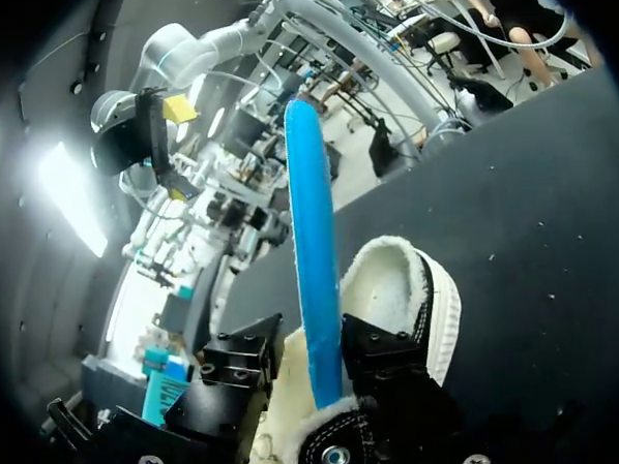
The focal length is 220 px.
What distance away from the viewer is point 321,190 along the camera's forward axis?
0.080 m

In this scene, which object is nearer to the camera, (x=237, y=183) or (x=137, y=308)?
(x=237, y=183)

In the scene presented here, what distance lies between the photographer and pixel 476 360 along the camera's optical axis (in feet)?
0.273

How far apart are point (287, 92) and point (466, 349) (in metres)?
4.765

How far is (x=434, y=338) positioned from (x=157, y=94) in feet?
1.009

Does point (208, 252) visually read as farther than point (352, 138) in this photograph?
Yes

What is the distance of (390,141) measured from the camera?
1.075 meters

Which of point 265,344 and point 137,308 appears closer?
point 265,344

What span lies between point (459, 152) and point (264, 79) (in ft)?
20.752

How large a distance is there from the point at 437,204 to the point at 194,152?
20.121 ft

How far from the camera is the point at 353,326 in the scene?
92 mm

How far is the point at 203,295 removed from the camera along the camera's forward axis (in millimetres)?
1202

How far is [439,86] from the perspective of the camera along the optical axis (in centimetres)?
142.8

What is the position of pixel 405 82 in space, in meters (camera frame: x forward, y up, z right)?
(0.657, 0.600, 0.375)

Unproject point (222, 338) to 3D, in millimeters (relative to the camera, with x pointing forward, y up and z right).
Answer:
(80, -45, -37)

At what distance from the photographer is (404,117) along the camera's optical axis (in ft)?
5.326

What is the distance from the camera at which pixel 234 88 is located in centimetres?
470.2
